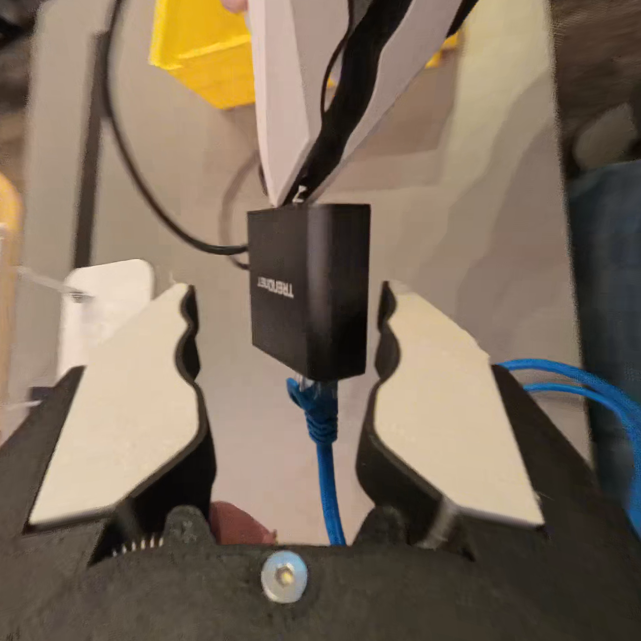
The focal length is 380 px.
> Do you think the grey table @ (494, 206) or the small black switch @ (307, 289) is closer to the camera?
The small black switch.
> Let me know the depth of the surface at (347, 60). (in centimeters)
About 11.5 centimeters.
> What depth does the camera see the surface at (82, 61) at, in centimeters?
About 58.0 centimeters.
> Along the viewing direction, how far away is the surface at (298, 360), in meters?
About 0.116 meters.
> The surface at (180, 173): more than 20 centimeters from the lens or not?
Yep.
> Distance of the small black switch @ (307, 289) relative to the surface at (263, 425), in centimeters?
About 32.7 centimeters.
